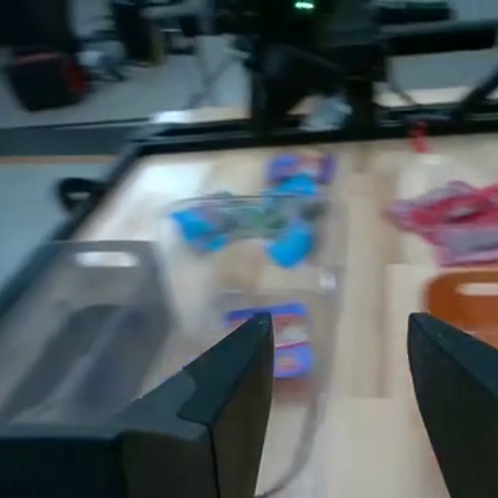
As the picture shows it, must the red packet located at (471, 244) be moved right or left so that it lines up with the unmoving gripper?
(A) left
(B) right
A

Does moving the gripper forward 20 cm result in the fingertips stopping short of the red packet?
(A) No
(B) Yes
B

